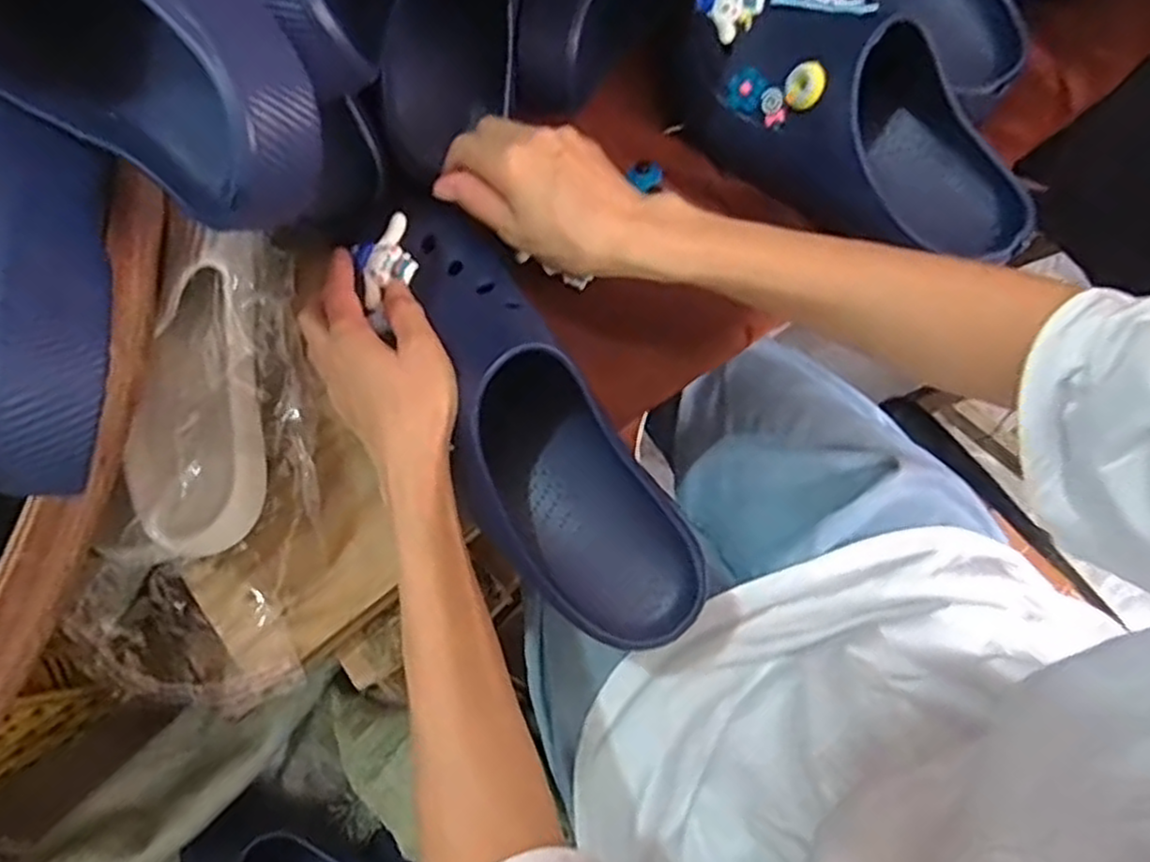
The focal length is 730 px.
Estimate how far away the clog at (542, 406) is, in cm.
41.7
